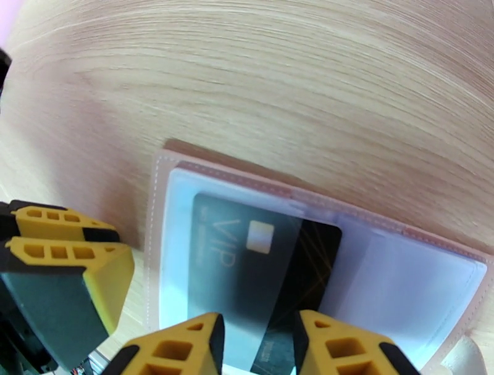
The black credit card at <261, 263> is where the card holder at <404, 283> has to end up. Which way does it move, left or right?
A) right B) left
B
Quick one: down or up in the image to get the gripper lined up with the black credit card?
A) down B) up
B
